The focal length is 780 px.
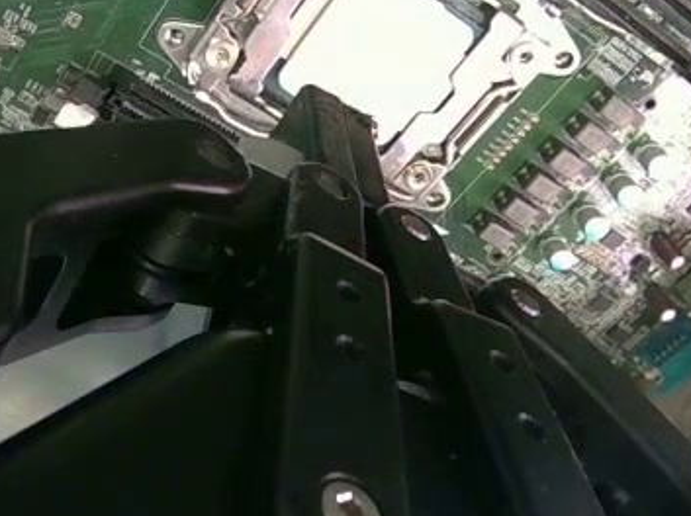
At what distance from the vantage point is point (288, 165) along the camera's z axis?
0.13 m

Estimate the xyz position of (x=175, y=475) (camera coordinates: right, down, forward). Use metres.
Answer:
(-0.015, 0.019, 0.069)

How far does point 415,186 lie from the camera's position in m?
0.24

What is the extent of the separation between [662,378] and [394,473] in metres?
0.25

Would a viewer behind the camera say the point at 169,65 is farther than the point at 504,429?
Yes

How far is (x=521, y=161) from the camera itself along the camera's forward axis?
0.24 meters

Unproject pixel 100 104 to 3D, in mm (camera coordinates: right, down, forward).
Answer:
(-67, -42, 204)

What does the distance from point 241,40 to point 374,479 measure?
0.16 metres

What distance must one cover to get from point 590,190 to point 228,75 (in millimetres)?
121

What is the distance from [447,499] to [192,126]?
0.06 metres

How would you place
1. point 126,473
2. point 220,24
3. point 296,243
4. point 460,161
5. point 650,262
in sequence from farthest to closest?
point 650,262
point 460,161
point 220,24
point 296,243
point 126,473

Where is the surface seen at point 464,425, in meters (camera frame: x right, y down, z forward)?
(0.013, 0.018, 0.089)

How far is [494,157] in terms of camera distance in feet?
0.80

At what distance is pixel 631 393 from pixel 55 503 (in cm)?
8.0

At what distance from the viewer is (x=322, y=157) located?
0.445 ft

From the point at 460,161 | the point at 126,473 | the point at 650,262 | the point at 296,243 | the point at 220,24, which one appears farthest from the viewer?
the point at 650,262

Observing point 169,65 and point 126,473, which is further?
point 169,65

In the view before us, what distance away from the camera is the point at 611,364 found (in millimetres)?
117

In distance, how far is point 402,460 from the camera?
0.07 metres

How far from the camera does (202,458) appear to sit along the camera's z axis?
0.07 meters

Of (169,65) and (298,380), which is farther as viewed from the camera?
(169,65)

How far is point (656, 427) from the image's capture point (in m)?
0.11

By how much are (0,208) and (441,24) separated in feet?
0.50
